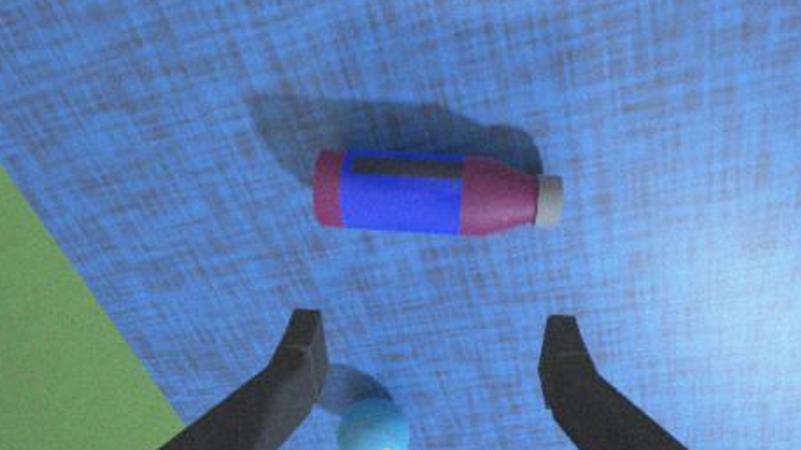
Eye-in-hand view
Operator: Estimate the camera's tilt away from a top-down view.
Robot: around 28 deg
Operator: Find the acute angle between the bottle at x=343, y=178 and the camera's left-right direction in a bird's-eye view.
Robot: around 0 deg
